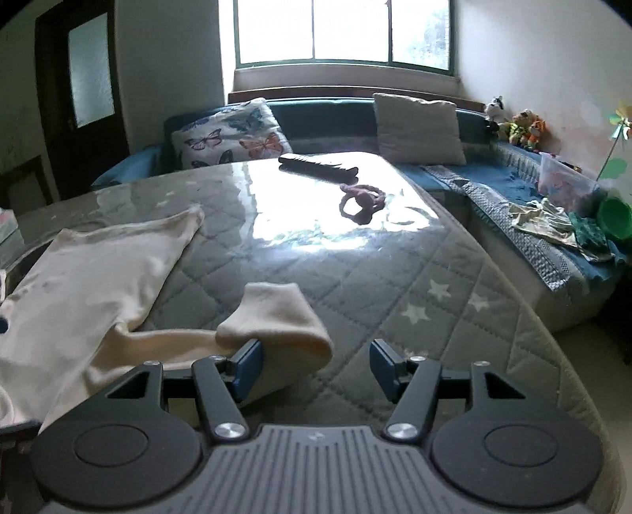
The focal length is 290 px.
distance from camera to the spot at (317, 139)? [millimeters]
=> 1694
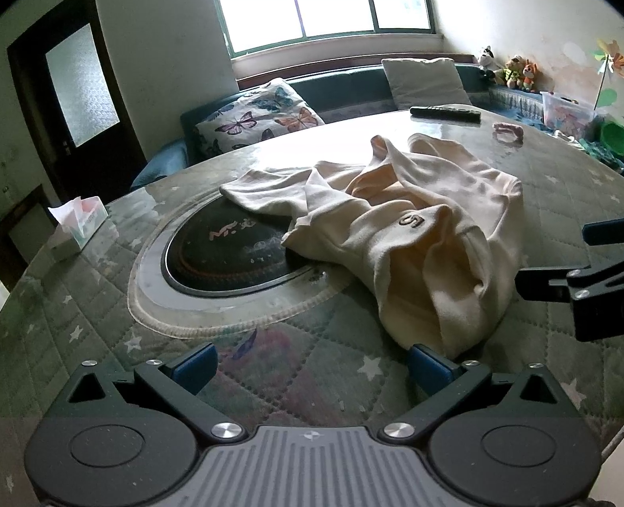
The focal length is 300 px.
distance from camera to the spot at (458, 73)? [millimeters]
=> 1691
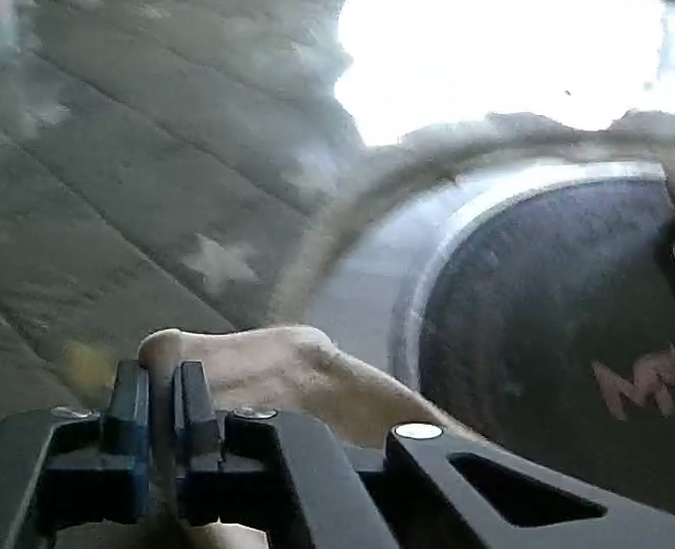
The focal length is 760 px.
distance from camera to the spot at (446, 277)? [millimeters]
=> 253
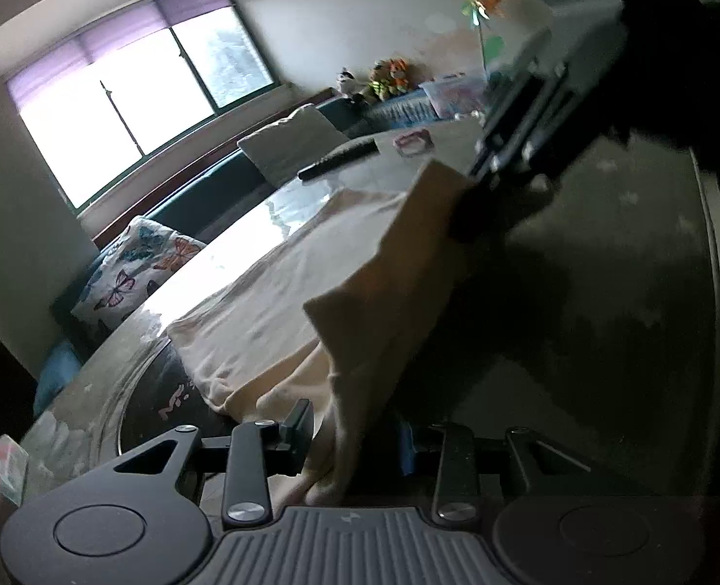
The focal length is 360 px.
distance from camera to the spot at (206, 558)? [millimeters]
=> 41
